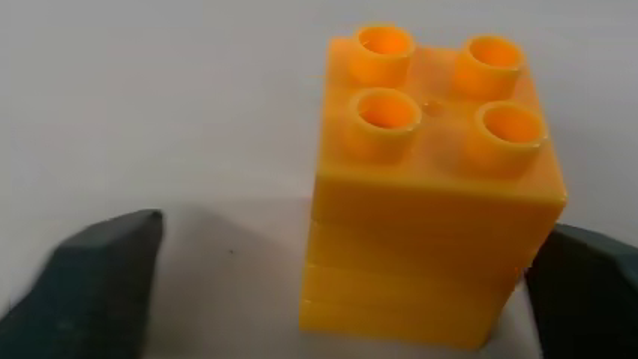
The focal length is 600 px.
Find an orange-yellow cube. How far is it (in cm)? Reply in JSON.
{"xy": [434, 196], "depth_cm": 7.4}
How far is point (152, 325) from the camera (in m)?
0.098
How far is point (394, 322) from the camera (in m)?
0.094
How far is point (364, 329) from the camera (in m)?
0.097
